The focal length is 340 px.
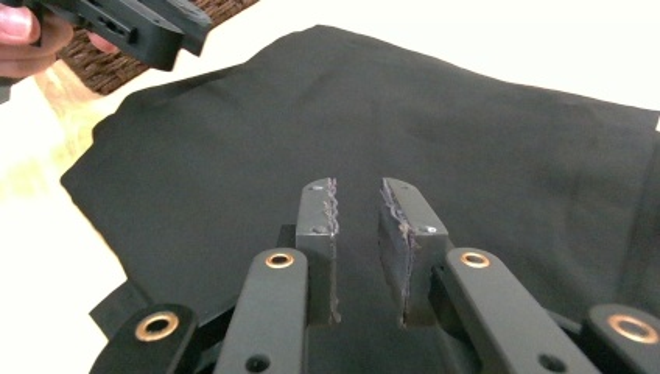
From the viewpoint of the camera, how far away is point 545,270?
16.4 centimetres

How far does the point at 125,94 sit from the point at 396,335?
342 mm

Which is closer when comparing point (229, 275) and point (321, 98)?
point (229, 275)

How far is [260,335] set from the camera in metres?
0.051

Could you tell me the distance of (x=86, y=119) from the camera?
331 millimetres

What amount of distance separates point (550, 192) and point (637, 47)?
144mm

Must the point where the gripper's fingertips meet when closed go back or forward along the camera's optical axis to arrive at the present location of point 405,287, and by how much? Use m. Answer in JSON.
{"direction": "back", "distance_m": 0.035}

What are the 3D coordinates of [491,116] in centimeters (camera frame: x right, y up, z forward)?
(10.8, 4.7, 22.6)

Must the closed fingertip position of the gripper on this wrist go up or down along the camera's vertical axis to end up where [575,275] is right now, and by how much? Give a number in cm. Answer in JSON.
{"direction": "down", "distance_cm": 3.5}

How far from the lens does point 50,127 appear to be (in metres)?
0.337

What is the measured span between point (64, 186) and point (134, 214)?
9.0 centimetres

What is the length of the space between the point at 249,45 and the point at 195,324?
33.9 cm

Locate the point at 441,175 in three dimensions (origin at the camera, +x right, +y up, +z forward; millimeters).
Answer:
(69, 7, 208)

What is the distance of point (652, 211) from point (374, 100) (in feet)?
0.573

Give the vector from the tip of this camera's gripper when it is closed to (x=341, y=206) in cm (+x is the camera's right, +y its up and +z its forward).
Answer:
(-0.1, -0.6, 9.7)

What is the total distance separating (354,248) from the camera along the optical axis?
0.192 m

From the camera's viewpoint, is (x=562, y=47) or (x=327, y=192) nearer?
(x=327, y=192)

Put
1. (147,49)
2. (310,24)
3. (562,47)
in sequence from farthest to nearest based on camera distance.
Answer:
(310,24), (562,47), (147,49)

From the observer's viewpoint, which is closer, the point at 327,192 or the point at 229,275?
the point at 327,192

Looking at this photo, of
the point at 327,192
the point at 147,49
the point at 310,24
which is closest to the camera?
the point at 327,192

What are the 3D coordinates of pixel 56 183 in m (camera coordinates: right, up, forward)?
(-0.231, 0.003, 0.285)

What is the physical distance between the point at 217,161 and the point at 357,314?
0.154 meters

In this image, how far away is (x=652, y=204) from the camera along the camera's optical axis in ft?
0.561

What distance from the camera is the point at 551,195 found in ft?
0.608

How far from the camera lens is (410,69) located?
271 millimetres

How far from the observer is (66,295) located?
21.6 centimetres

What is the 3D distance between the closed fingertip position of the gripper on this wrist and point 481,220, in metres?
0.105
